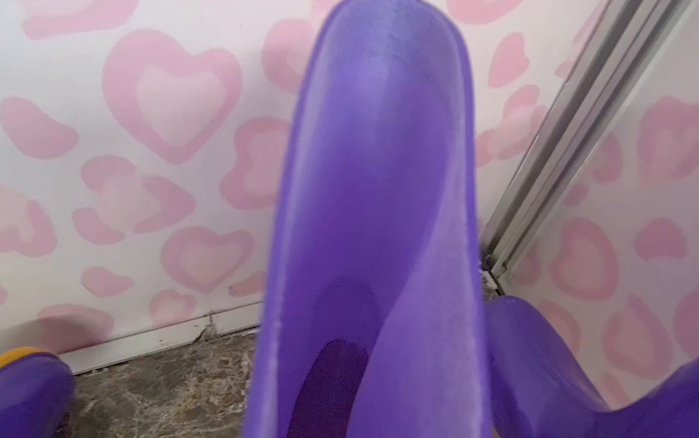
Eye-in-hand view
<question>Checking: how far is the surface at 525,339 from the surface at 123,372?
[A] 31.5 centimetres
[B] 16.9 centimetres
[C] 58.8 centimetres
[D] 9.1 centimetres</question>
<answer>A</answer>
<question>Work out how far the surface at 123,372 is from the camera's viewpoint.
[A] 32.8 centimetres
[B] 47.1 centimetres</question>
<answer>A</answer>
<question>Where along the depth axis is the surface at 611,385, counting from the camera?
[A] 41.1 centimetres
[B] 102.8 centimetres
[C] 162.5 centimetres
[D] 65.0 centimetres</question>
<answer>A</answer>
